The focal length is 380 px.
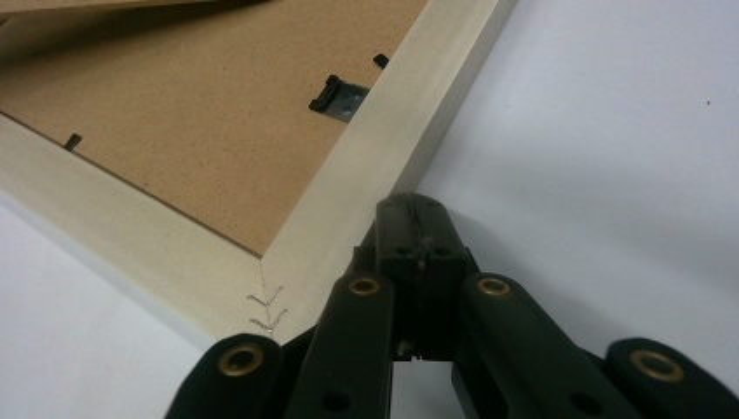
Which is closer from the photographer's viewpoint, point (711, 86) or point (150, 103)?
point (711, 86)

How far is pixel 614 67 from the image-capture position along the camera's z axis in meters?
0.130

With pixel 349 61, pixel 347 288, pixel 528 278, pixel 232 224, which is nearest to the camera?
pixel 347 288

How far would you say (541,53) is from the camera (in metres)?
0.142

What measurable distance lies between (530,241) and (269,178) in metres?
0.094

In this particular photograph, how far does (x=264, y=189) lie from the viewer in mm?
141

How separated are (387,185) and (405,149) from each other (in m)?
0.013

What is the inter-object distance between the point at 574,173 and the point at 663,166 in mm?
24

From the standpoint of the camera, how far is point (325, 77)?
0.549 ft

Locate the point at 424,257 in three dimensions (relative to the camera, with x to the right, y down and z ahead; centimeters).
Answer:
(1.1, 1.0, 7.6)

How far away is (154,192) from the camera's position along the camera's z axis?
0.159 metres

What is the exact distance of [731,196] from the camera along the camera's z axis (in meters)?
0.105

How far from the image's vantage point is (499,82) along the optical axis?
130mm

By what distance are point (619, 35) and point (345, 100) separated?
10.3 cm

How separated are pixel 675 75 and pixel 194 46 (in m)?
0.213

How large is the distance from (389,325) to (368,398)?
0.015m

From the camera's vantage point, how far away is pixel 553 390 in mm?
48

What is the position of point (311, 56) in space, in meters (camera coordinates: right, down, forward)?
(-0.027, -0.070, 0.174)

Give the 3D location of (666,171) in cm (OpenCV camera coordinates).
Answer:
(8.8, -1.1, 11.1)

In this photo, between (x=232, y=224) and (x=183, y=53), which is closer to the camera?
(x=232, y=224)

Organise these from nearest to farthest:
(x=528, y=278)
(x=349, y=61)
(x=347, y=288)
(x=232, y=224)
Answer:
(x=347, y=288), (x=528, y=278), (x=232, y=224), (x=349, y=61)

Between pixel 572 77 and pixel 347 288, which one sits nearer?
pixel 347 288

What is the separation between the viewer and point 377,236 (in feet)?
0.277
